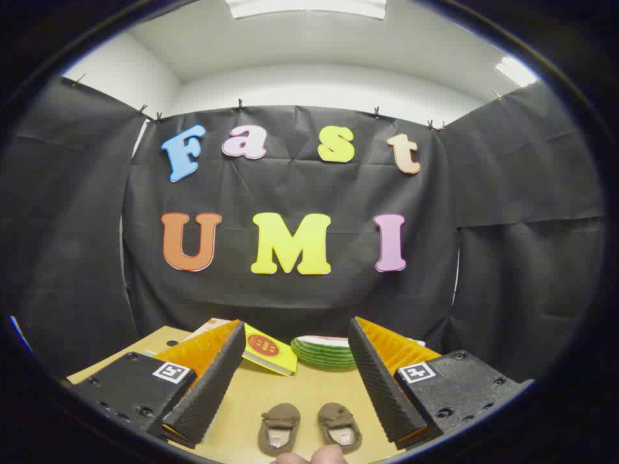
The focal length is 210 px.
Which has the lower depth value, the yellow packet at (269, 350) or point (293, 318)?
The yellow packet at (269, 350), I think.
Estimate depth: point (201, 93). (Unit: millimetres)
Approximately 925 millimetres.
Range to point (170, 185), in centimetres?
Depth: 85 centimetres.
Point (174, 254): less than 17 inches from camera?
no
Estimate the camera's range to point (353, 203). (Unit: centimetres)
Depth: 91 centimetres.
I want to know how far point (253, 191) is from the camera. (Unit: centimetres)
I'd estimate 89 centimetres.
